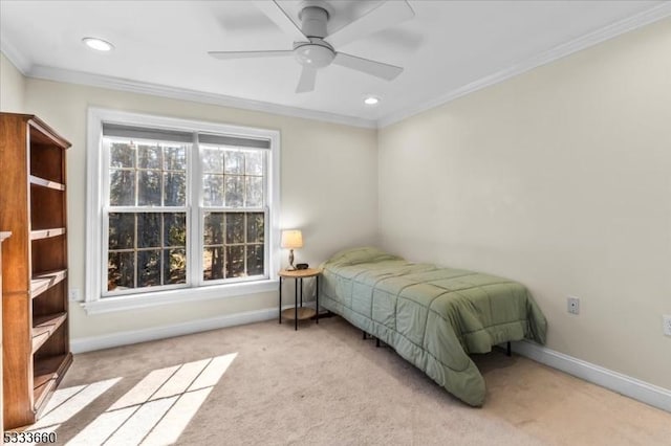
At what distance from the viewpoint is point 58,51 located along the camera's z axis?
2.53 m

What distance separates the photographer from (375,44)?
2465mm

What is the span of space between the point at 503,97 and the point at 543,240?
51.6 inches

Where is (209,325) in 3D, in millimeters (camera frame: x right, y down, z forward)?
(-1332, 1078, 3449)

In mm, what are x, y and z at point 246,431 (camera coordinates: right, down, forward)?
(-500, 1179, 1845)

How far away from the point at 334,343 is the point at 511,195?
6.88ft

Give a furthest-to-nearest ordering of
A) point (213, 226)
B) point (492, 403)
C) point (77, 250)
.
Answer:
point (213, 226) → point (77, 250) → point (492, 403)

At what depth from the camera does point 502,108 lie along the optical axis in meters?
2.95

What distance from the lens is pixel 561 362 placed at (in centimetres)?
253

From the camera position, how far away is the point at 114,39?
2357 millimetres

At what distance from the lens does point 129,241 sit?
3209mm

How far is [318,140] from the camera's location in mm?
4094

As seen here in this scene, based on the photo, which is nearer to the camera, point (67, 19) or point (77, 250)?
point (67, 19)

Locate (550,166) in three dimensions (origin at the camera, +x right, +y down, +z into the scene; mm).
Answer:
(1712, -446, 2600)

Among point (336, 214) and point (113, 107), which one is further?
point (336, 214)

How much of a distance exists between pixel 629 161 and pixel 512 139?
873 mm

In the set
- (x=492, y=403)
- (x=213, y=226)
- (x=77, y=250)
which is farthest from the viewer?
(x=213, y=226)

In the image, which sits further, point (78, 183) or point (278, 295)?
point (278, 295)

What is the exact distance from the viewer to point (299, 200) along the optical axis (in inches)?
156

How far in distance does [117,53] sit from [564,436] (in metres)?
3.94

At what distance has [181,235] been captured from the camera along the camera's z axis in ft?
11.3

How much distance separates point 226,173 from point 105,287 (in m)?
1.61

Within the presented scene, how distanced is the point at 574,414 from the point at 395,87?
2.99 meters
